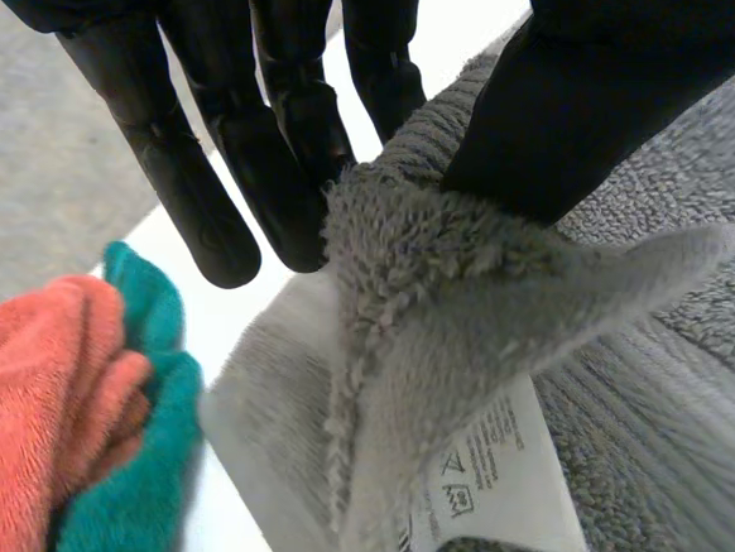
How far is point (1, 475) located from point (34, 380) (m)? It comes to 0.035 metres.
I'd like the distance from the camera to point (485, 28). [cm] About 38.4 centimetres from the camera.
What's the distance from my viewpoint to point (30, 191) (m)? 0.531 metres from the camera.
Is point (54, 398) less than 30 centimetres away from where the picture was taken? yes
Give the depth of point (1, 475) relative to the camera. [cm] It's 17.1 centimetres away.
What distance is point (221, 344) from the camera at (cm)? It's about 29.8 centimetres away.
